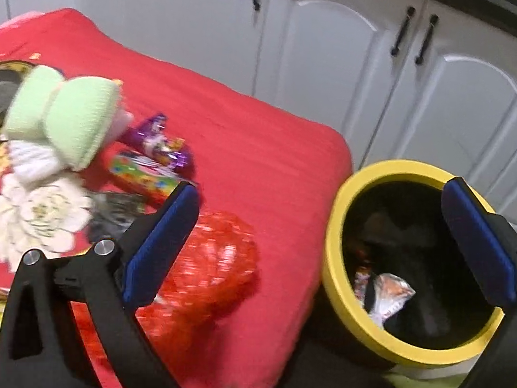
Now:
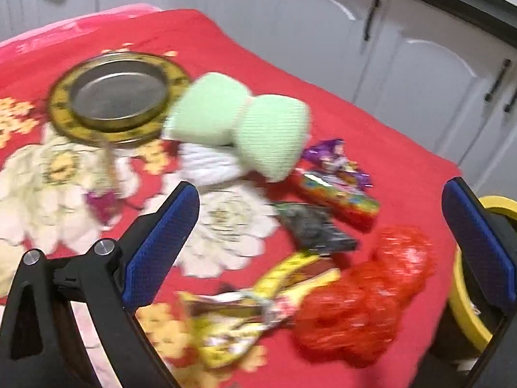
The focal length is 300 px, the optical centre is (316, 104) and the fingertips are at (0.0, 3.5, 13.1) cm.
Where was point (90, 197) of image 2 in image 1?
out of view
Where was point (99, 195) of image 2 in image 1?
out of view
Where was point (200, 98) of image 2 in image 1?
[23, 94]
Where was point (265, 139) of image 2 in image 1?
[68, 125]
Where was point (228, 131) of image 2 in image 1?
[39, 122]
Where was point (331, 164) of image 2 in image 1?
[147, 144]
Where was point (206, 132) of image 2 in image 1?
[25, 126]
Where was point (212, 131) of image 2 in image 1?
[29, 125]
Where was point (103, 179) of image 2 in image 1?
out of view
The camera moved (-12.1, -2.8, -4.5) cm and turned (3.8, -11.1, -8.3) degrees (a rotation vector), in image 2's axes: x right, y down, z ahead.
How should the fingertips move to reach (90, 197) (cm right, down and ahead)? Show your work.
Match in image 1: out of view, so can't triangulate
Depth by eye ≈ 17.4 cm
Right of the camera ≈ -17.6 cm
Down from the camera ≈ 7.2 cm
Offset = (right, down, depth) − fingertips = (-17.6, 7.2, 17.4) − (0.0, 3.5, 13.1) = (-17.6, 3.7, 4.3) cm
Would the fingertips close on that exact spot? no
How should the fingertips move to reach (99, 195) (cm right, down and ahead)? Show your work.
Match in image 1: out of view, so can't triangulate
Depth by eye ≈ 18.0 cm
Right of the camera ≈ -16.9 cm
Down from the camera ≈ 7.1 cm
Offset = (right, down, depth) − fingertips = (-16.9, 7.1, 18.0) − (0.0, 3.5, 13.1) = (-16.9, 3.6, 4.9) cm
Would the fingertips close on that exact spot? no
